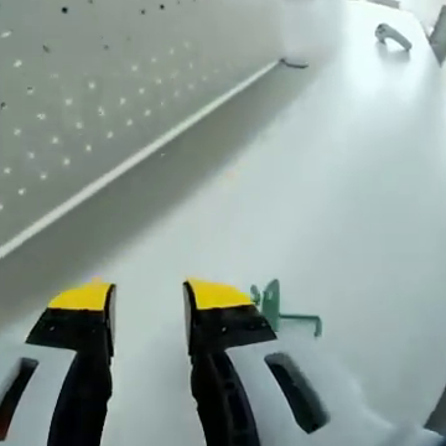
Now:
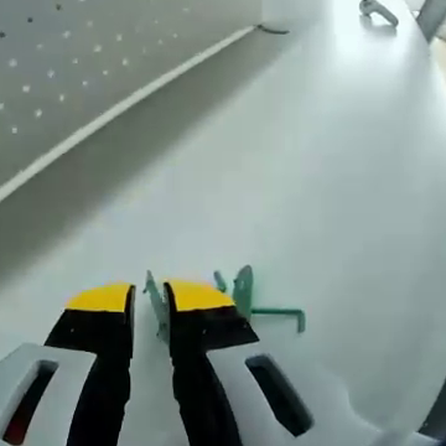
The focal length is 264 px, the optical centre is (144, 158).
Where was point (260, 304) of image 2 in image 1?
[283, 310]
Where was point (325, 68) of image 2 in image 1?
[343, 99]
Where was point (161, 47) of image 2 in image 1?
[194, 83]
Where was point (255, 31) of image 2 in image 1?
[279, 66]
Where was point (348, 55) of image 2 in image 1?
[365, 84]
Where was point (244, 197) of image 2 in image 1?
[270, 221]
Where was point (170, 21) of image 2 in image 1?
[202, 59]
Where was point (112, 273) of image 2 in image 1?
[155, 286]
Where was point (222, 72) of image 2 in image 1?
[249, 106]
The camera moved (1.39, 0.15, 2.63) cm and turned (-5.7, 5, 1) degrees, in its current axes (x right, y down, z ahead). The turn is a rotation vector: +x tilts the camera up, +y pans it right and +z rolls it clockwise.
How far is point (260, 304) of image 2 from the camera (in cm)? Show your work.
Match in image 1: (283, 310)
Lens distortion: too large to triangulate
Estimated depth ≈ 11.8 cm
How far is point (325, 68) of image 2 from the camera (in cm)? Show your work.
Match in image 1: (343, 99)
Lens distortion: too large to triangulate
Estimated depth ≈ 26.7 cm
